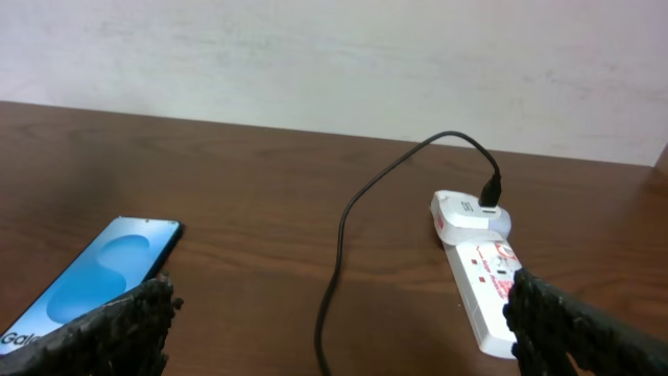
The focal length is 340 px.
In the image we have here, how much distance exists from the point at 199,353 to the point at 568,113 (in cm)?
61.2

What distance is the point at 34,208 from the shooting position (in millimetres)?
376

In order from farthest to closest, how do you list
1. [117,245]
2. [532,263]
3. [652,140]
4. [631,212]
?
[652,140]
[631,212]
[532,263]
[117,245]

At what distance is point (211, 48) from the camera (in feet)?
1.780

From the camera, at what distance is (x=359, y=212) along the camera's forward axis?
41.0 centimetres

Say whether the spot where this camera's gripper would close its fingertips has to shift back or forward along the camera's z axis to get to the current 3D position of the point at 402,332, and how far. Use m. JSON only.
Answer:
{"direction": "forward", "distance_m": 0.180}

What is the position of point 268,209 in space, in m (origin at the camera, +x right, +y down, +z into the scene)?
(-0.074, 0.027, 0.404)

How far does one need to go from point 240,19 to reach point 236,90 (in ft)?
0.369

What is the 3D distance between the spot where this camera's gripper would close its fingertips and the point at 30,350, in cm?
6.4

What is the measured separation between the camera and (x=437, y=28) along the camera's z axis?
494 mm

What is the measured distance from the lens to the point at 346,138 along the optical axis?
0.593 metres

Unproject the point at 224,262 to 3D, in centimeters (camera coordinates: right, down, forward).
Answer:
(-10.2, 7.4, 32.7)

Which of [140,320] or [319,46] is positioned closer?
[140,320]

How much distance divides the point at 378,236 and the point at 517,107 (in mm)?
353

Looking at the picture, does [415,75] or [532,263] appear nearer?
[532,263]

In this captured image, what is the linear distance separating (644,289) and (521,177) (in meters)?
0.217

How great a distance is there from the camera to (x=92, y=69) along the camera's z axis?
0.581m

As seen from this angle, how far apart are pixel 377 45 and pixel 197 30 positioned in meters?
0.283

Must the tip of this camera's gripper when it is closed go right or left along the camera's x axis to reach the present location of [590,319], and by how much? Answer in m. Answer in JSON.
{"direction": "right", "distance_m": 0.053}

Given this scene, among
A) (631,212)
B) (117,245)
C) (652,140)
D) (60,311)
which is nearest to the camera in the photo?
(60,311)

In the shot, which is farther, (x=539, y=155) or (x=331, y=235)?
(x=539, y=155)

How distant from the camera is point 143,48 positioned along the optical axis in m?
0.554

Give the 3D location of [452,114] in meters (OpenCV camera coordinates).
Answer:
(0.202, -0.120, 0.560)

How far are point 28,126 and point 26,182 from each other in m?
0.198

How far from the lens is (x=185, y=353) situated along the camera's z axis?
0.248 meters

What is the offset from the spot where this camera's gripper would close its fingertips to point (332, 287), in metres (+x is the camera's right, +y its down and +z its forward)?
(0.002, 0.057, 0.214)

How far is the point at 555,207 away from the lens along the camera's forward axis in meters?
0.447
